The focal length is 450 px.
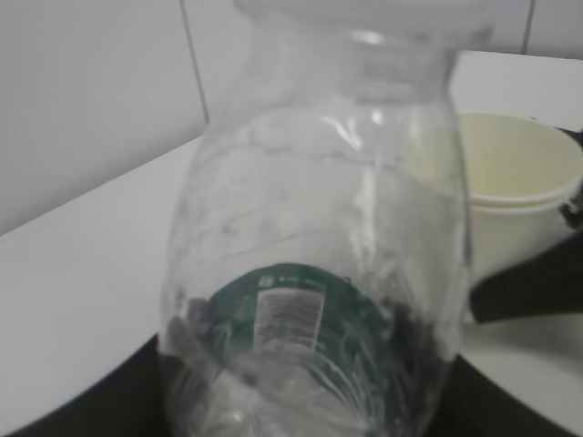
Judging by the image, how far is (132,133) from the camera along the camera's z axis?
473 mm

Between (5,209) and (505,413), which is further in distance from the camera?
(5,209)

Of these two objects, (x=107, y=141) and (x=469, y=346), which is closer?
(x=469, y=346)

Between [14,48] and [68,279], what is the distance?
19.8cm

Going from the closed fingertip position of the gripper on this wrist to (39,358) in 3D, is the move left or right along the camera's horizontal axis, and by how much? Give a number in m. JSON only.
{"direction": "left", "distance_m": 0.143}

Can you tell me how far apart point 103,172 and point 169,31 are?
162mm

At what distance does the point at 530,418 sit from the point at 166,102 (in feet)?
1.580

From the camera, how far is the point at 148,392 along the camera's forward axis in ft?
0.247

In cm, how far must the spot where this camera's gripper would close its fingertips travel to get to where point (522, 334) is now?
20.2

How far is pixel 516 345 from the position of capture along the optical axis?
25.9cm

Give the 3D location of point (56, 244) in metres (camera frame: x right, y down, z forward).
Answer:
(-0.179, 0.029, 0.340)

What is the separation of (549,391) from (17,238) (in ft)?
1.223

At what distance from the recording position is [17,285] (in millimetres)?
302

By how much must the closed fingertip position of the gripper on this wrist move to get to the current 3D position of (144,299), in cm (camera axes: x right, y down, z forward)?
(-9.8, 2.7, 16.7)

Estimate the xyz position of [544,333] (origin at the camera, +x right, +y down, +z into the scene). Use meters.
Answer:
(0.148, 0.076, 0.267)

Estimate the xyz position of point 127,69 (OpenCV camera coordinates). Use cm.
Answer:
(-16.6, -13.5, 44.6)

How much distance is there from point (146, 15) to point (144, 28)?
12 mm

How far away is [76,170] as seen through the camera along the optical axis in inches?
17.12

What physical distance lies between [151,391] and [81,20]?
408mm

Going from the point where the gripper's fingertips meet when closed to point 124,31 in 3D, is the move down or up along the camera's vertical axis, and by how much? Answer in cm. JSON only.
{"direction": "up", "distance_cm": 19.9}

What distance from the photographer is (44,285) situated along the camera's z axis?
0.987ft

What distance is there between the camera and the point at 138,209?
0.381m

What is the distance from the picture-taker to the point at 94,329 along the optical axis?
0.266m

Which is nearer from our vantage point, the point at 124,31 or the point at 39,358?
the point at 39,358

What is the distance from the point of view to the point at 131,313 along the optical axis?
0.904 ft

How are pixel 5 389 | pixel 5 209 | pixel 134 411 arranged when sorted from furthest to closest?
pixel 5 209 > pixel 5 389 > pixel 134 411

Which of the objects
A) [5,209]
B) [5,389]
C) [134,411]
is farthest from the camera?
[5,209]
